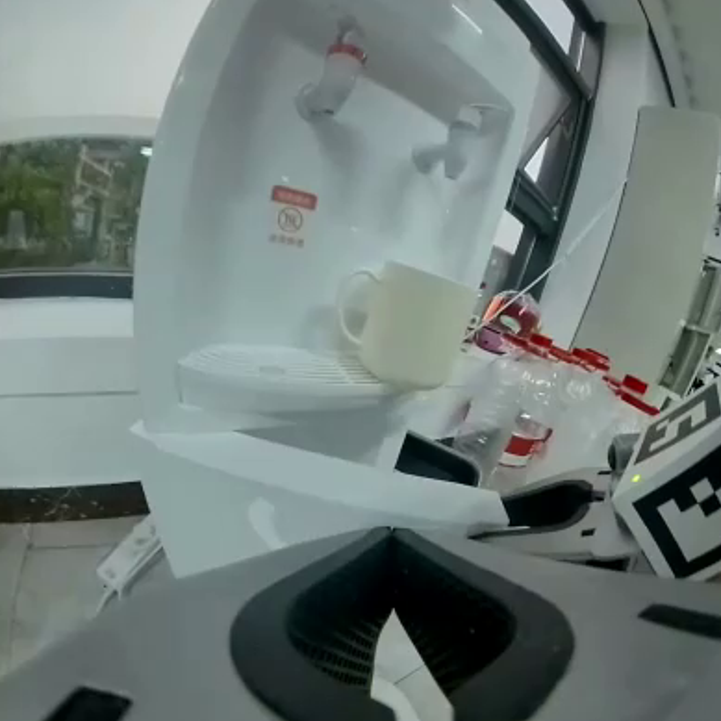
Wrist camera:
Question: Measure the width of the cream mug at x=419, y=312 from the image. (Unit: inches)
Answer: About 4.3 inches, judging by the image.

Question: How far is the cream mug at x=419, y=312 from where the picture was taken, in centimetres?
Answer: About 19.8 centimetres from the camera.

